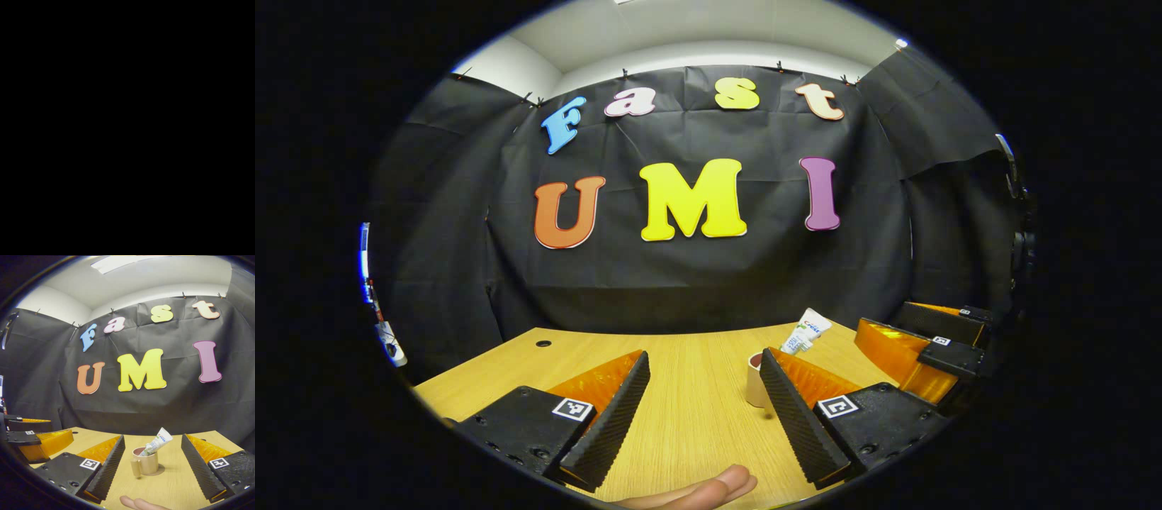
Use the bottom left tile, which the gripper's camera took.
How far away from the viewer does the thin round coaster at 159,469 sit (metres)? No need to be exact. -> Approximately 0.28 m.
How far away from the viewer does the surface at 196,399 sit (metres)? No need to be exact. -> Approximately 0.58 m.
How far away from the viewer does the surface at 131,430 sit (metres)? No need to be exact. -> Approximately 0.75 m.
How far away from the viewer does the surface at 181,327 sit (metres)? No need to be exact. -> Approximately 0.72 m.
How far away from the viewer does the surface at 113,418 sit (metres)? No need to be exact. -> Approximately 0.82 m.
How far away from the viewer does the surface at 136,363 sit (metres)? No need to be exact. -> Approximately 0.85 m.
